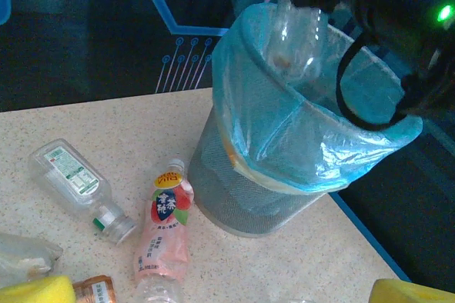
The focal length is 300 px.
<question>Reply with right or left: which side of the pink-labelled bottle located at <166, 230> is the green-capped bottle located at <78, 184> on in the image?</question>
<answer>Left.</answer>
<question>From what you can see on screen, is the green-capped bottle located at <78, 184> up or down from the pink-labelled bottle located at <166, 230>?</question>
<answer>Up.</answer>
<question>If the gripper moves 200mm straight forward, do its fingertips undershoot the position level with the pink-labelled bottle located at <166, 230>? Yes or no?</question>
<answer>Yes.</answer>
